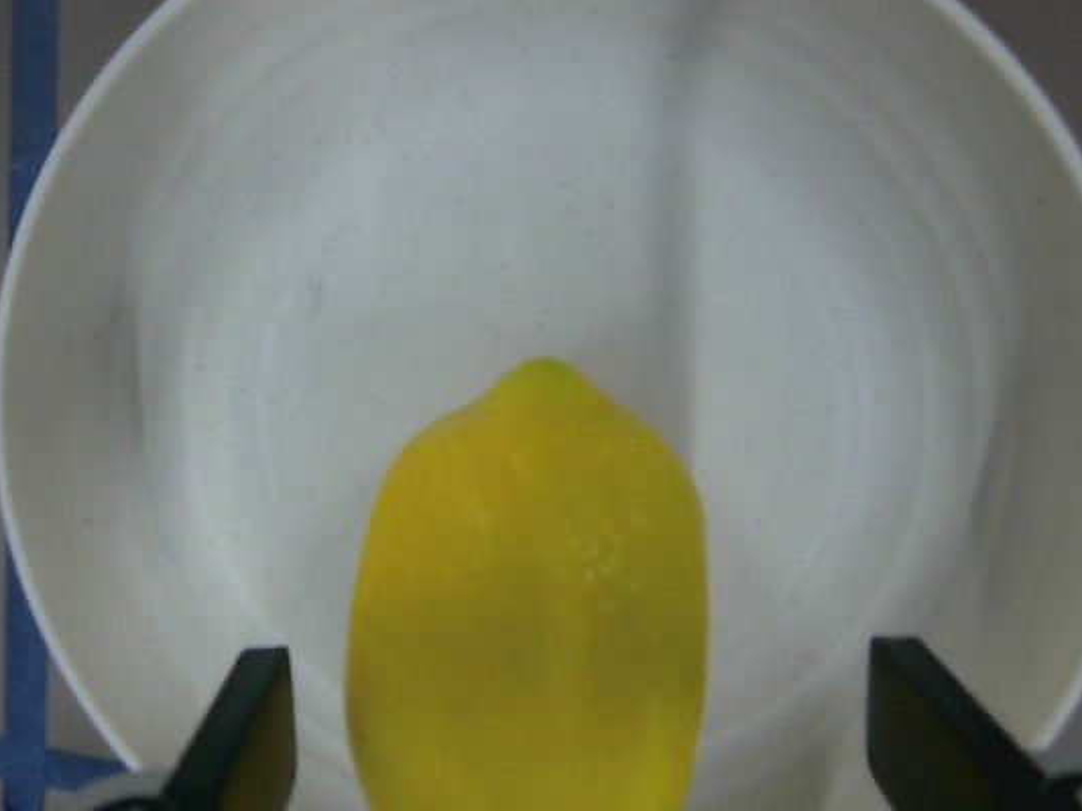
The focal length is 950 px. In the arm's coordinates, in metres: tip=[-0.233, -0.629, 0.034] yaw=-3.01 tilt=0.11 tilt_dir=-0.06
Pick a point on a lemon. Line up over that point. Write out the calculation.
Lemon: at (533, 586)
Going straight down, the gripper lands at: (574, 663)
Gap right in the picture ≈ -0.004 m
Gap up in the picture ≈ 0.023 m
Picture right, in the arm's axes = (cos(yaw), sin(yaw)) = (cos(-3.01), sin(-3.01)) = (-0.991, -0.131)
Picture up, in the arm's axes = (-sin(yaw), cos(yaw)) = (0.131, -0.991)
Move = gap right × picture right + gap up × picture up = -0.004 × (-0.991, -0.131) + 0.023 × (0.131, -0.991) = (0.007, -0.022) m
Target = tip + move = (-0.233, -0.629) + (0.007, -0.022) = (-0.226, -0.651) m
Length of the move = √(0.007² + (-0.022)²) = 0.023 m
Lined up before moving (within 0.02 m)? 0.023 ≥ 0.02, so no
